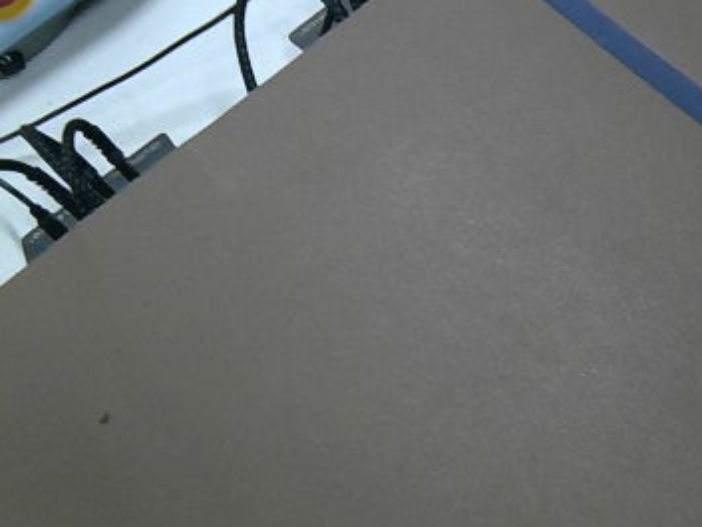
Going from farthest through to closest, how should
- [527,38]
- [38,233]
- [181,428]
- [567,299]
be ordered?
[38,233] → [527,38] → [181,428] → [567,299]

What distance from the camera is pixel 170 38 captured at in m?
0.558

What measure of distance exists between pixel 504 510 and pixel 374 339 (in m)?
0.070

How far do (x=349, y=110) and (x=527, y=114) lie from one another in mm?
67

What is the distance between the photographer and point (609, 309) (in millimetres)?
269

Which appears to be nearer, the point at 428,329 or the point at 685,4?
the point at 428,329

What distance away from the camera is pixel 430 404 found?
0.273 m

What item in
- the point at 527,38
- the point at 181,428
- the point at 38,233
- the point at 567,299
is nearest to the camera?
the point at 567,299

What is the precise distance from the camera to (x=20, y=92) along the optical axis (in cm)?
57.7

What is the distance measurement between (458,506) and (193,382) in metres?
0.101

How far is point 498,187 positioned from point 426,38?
2.98 inches

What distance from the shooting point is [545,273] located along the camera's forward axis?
28.2cm

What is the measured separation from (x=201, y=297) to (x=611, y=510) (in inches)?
6.18

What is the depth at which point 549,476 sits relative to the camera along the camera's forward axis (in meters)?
0.249

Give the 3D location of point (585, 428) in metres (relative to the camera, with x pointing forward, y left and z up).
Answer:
(0.253, -0.066, -0.046)

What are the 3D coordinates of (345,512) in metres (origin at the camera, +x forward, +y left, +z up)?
(0.265, 0.002, -0.072)

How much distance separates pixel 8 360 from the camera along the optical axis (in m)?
0.337

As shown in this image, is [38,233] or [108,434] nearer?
[108,434]

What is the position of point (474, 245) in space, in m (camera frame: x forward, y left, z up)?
(0.296, -0.040, 0.006)

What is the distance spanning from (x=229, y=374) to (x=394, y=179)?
0.285 ft

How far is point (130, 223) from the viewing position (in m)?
0.350

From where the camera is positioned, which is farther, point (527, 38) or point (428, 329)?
point (527, 38)

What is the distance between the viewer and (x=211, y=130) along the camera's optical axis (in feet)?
1.183
